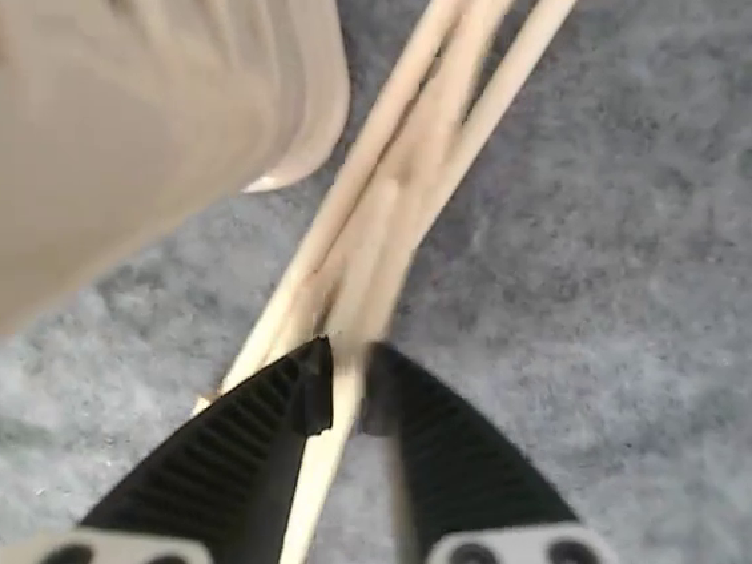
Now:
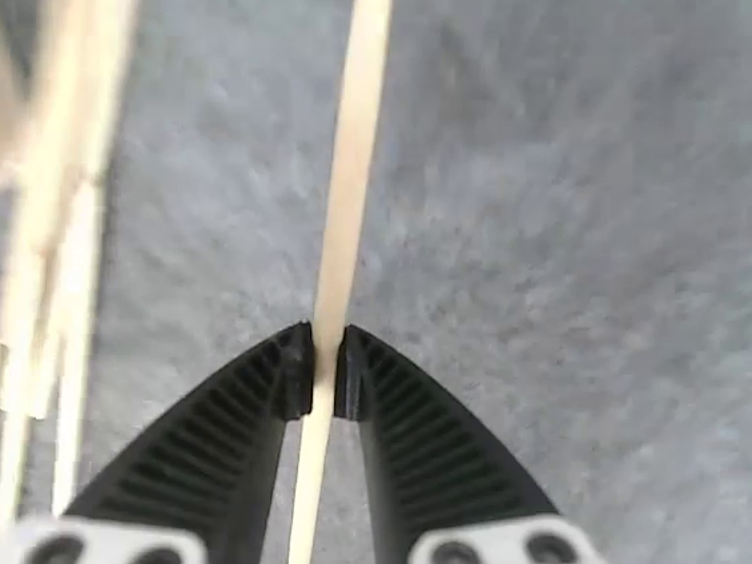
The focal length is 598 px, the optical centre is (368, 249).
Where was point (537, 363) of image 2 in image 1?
out of view
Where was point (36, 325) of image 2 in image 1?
hidden
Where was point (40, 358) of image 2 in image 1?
hidden
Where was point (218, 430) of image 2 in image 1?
on the gripper
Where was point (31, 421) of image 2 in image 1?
hidden
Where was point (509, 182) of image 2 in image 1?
out of view
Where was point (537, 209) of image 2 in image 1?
out of view
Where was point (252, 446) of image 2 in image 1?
on the gripper
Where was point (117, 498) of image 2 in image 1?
on the gripper
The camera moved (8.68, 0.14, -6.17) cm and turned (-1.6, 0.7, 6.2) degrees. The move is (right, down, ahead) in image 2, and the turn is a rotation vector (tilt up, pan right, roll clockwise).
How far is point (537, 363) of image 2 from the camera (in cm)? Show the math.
In image 1: out of view, so can't triangulate
Estimated depth ≈ 19.6 cm
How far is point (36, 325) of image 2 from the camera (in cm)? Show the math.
In image 1: hidden, so can't triangulate
Estimated depth ≈ 19.7 cm
